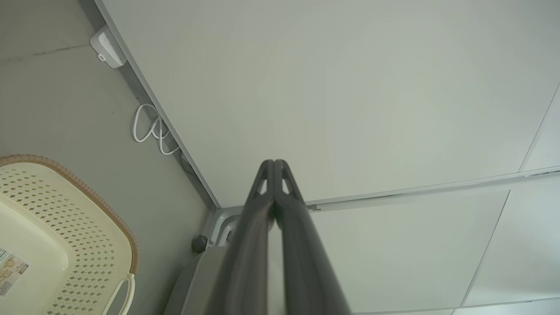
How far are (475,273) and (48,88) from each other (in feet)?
6.087

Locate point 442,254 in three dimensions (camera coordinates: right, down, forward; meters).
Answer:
(0.796, 0.508, 1.014)

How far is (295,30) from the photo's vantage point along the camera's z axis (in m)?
0.536

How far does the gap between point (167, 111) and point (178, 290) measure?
21.53 inches

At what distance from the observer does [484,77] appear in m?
0.567

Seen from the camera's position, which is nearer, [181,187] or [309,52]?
[309,52]

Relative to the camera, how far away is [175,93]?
0.648 metres

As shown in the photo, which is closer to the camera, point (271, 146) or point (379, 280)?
point (271, 146)

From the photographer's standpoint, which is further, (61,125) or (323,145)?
(323,145)

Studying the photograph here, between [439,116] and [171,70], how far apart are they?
80.9 cm

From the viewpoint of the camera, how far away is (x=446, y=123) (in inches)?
25.67

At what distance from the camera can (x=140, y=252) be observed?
0.596 m

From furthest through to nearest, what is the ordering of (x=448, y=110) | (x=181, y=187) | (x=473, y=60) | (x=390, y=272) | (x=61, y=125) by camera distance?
(x=390, y=272) > (x=181, y=187) > (x=448, y=110) > (x=473, y=60) > (x=61, y=125)

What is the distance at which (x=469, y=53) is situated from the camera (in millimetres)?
536

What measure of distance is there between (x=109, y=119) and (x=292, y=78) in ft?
1.702

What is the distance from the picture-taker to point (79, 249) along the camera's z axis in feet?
1.353

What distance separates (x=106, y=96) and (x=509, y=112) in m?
1.176

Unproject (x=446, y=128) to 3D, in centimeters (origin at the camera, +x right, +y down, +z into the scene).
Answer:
(52.4, -6.8, 66.2)

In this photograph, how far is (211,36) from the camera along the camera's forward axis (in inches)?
21.82

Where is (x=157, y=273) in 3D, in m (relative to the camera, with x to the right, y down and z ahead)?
(-0.375, 0.377, 0.642)

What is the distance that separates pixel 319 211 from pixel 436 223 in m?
0.504

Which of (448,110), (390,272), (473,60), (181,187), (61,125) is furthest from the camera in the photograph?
(390,272)

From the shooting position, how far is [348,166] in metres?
0.774
